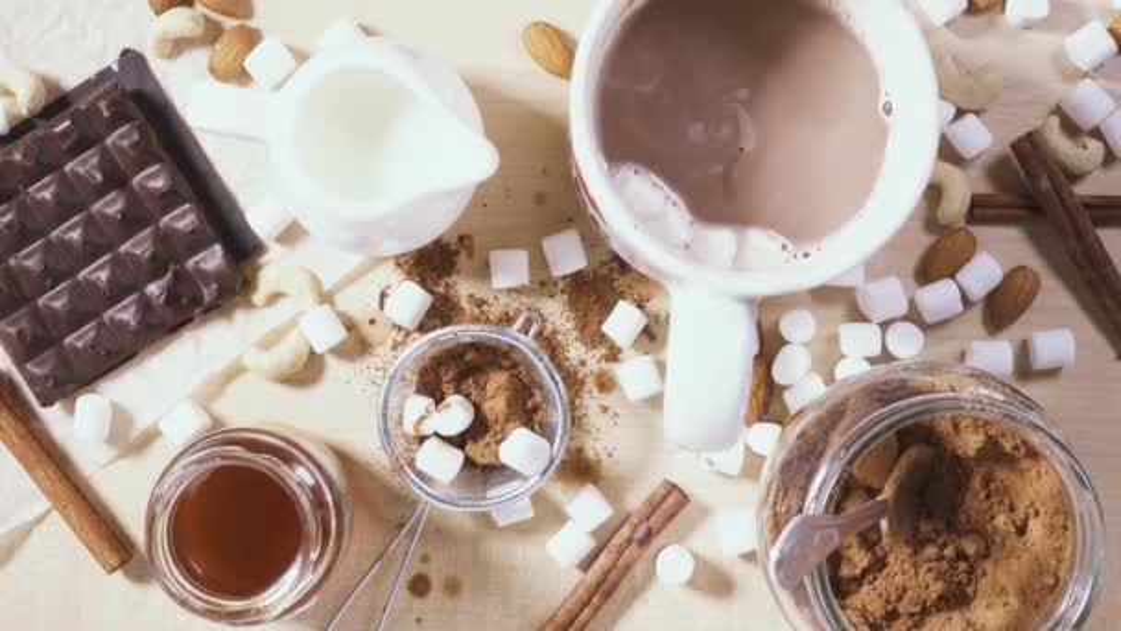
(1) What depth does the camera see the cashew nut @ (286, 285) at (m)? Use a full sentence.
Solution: The cashew nut @ (286, 285) has a depth from the camera of 0.583 meters.
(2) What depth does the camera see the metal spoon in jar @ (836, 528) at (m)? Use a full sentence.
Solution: The metal spoon in jar @ (836, 528) has a depth from the camera of 0.509 meters.
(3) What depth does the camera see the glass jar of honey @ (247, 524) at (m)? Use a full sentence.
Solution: The glass jar of honey @ (247, 524) has a depth from the camera of 0.578 meters.
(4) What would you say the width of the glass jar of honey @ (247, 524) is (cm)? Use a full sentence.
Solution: The width across the glass jar of honey @ (247, 524) works out to 6.5 centimeters.
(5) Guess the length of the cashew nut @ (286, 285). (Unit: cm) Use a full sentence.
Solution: Along its longest axis, the cashew nut @ (286, 285) measures 2.2 centimeters.
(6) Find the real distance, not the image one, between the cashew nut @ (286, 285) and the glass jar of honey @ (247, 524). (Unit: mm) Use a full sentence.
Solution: The Euclidean distance from the cashew nut @ (286, 285) to the glass jar of honey @ (247, 524) measures 81 millimeters.
